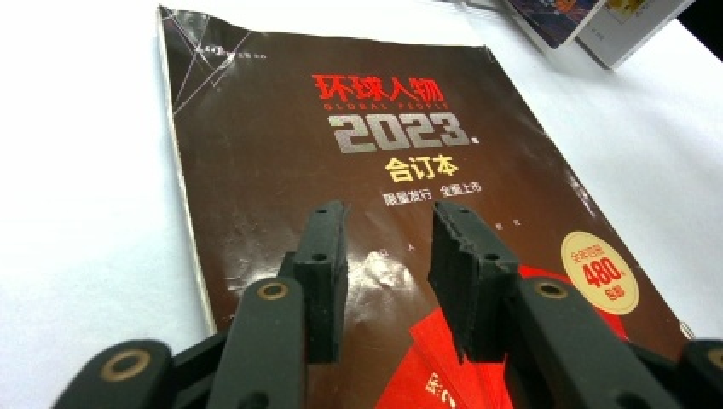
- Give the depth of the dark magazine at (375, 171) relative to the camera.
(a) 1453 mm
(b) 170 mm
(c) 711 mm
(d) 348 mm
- b
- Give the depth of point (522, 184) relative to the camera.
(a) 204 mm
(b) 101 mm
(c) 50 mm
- a
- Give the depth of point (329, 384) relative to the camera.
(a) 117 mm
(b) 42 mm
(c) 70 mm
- a
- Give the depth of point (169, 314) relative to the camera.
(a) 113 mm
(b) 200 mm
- a
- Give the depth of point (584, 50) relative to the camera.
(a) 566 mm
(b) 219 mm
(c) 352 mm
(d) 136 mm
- c
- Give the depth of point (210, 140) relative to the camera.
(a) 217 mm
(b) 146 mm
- b
